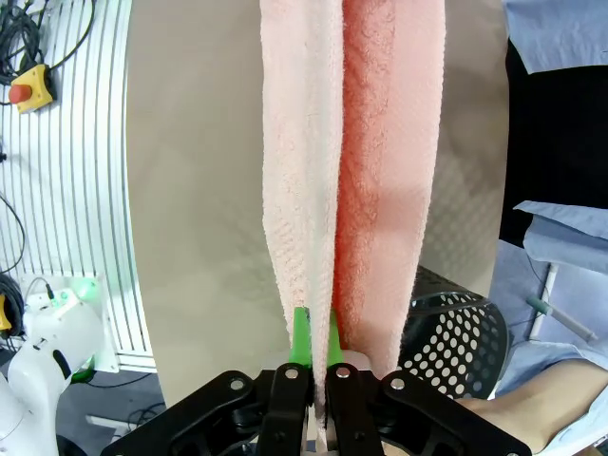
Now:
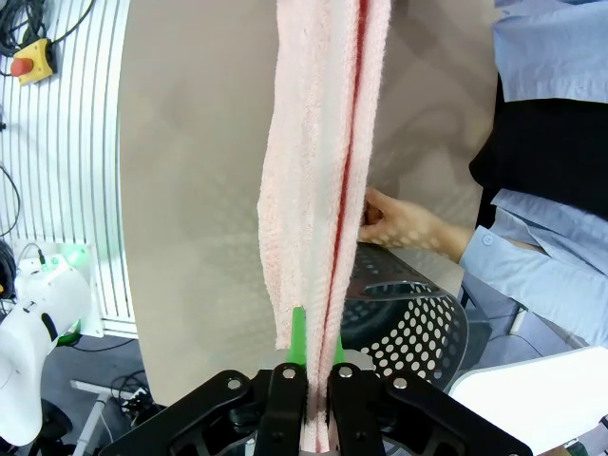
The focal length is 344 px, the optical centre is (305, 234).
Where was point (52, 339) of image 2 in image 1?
[66, 376]
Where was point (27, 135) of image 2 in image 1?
[28, 165]
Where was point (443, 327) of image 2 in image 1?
[479, 337]
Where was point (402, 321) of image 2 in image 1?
[434, 336]
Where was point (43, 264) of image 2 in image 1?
[51, 299]
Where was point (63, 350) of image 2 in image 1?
[77, 387]
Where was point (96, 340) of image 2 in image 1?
[111, 376]
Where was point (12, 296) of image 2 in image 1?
[21, 333]
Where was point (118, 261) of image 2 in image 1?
[130, 294]
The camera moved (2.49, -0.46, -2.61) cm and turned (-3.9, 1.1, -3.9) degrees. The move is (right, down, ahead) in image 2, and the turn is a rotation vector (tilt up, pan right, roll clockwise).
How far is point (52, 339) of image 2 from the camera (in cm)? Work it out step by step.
Same point in image 1: (66, 376)
Lens distortion: too large to triangulate
Depth ≈ 51.0 cm
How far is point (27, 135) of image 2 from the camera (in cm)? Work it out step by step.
Same point in image 1: (28, 165)
Lens distortion: too large to triangulate
Depth ≈ 55.4 cm
